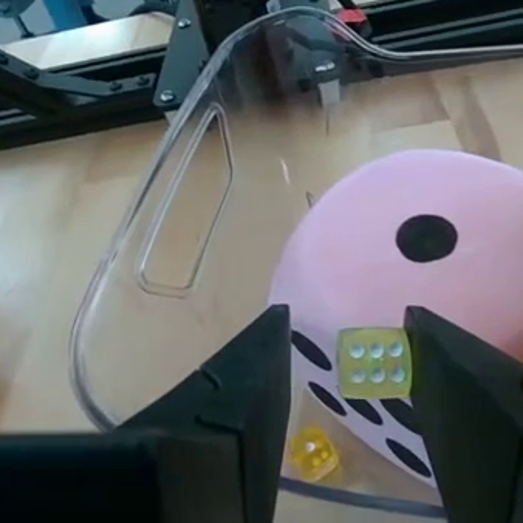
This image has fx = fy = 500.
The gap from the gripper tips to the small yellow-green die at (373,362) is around 1.1 centimeters.
